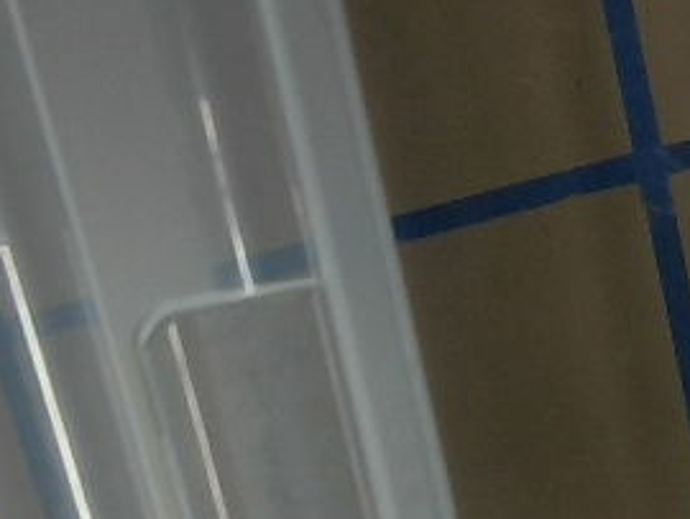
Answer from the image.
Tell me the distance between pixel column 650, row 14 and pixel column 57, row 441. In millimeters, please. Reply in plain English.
The 3D distance between pixel column 650, row 14 and pixel column 57, row 441 comes to 257 mm.

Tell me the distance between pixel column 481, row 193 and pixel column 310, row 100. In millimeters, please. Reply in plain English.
The 3D distance between pixel column 481, row 193 and pixel column 310, row 100 comes to 206 mm.

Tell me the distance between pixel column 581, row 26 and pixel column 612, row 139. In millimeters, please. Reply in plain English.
The 3D distance between pixel column 581, row 26 and pixel column 612, row 139 comes to 39 mm.

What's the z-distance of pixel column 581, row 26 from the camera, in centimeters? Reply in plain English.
From the viewpoint of this photo, pixel column 581, row 26 is 39.8 cm away.

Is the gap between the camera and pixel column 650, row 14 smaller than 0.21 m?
No.

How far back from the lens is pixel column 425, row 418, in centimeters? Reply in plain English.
The z-distance from the camera to pixel column 425, row 418 is 22.2 cm.

